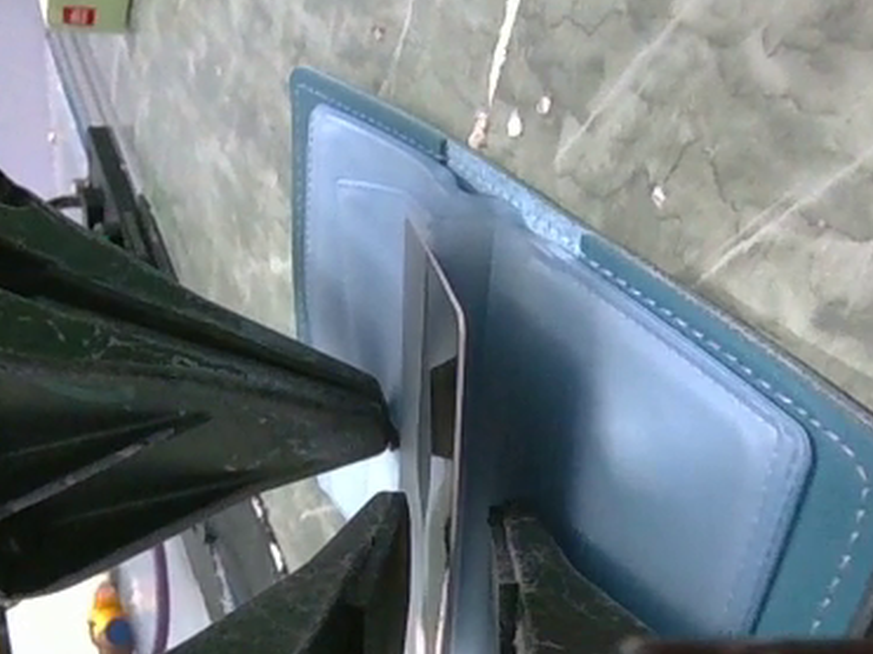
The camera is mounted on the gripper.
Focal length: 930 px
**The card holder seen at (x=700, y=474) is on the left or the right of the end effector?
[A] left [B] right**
[B]

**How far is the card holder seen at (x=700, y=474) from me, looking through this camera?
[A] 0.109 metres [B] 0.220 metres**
[A]

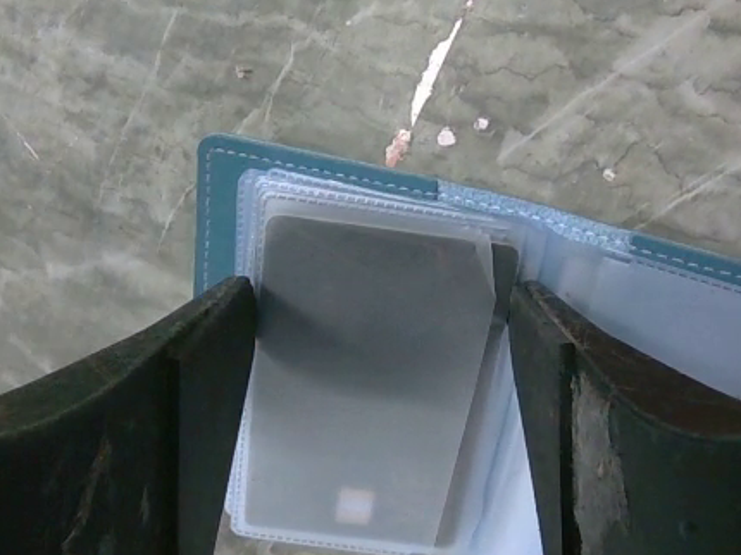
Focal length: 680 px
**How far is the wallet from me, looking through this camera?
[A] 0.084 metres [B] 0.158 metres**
[B]

